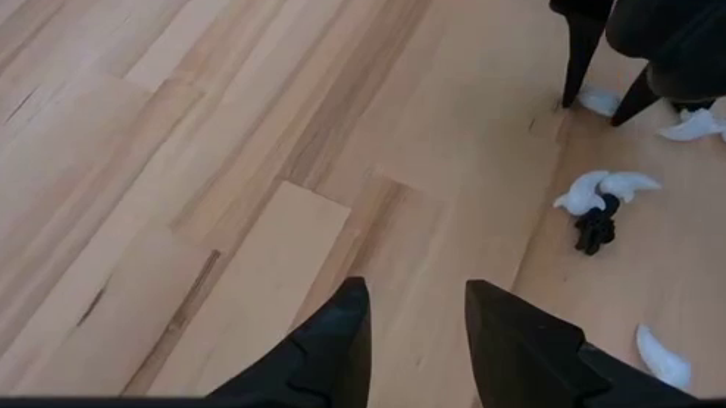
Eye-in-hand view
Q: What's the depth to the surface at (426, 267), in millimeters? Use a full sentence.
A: The depth of the surface at (426, 267) is 244 mm.
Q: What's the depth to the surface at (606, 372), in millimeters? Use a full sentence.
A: The depth of the surface at (606, 372) is 62 mm.
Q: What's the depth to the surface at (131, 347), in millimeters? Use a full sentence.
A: The depth of the surface at (131, 347) is 227 mm.
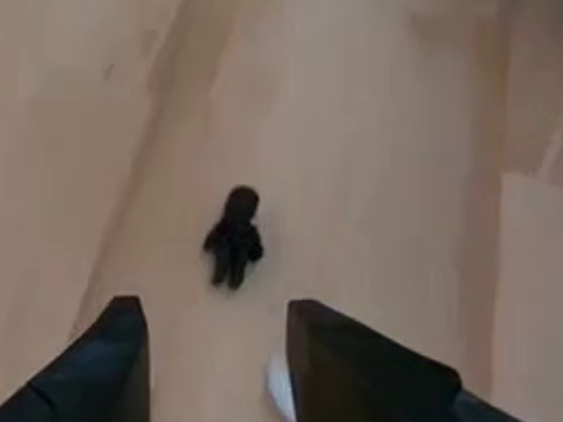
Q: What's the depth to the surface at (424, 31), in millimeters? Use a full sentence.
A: The depth of the surface at (424, 31) is 316 mm.
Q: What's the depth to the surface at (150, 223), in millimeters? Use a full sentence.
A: The depth of the surface at (150, 223) is 242 mm.
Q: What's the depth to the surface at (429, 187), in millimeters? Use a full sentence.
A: The depth of the surface at (429, 187) is 278 mm.
